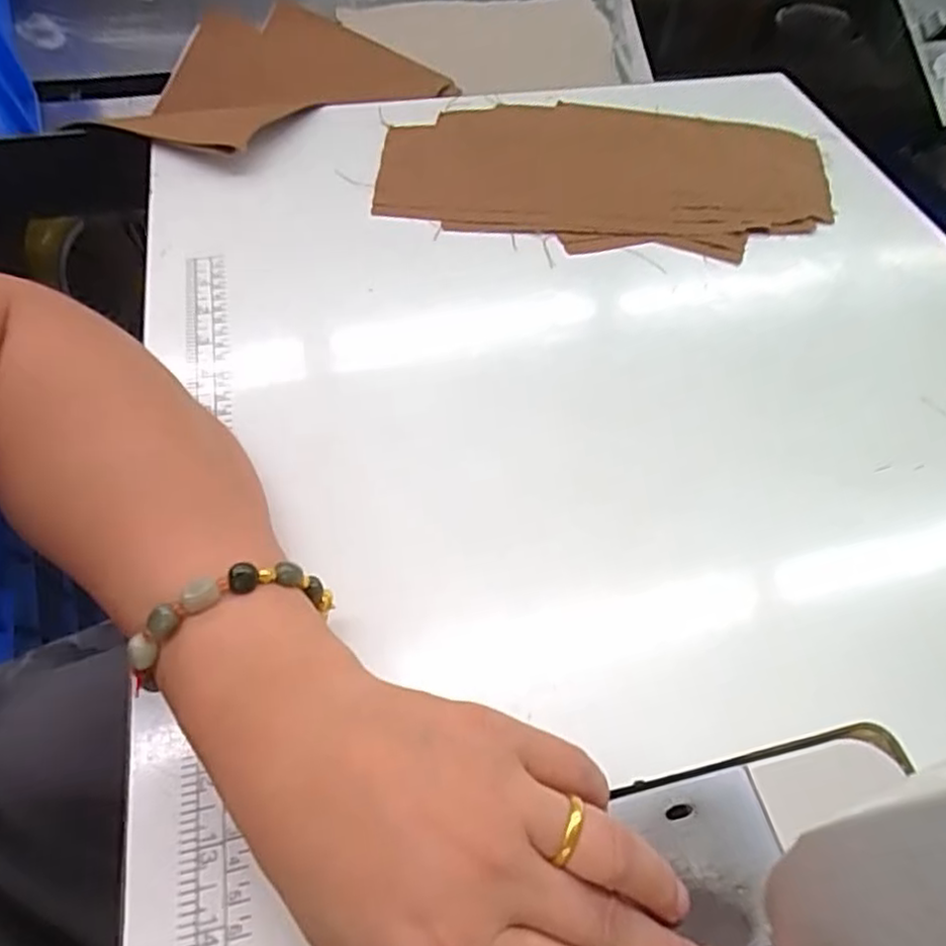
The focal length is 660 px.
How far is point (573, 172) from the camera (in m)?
0.474
